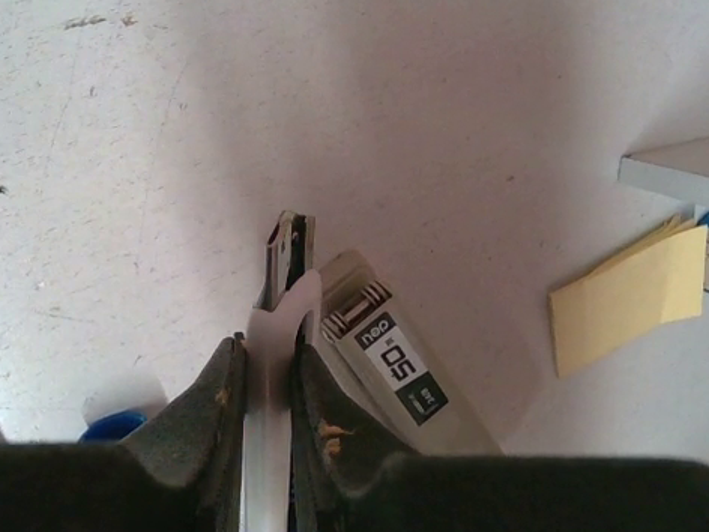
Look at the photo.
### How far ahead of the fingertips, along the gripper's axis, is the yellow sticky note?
8.7 cm

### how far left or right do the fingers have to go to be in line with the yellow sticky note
16.7 cm to the right

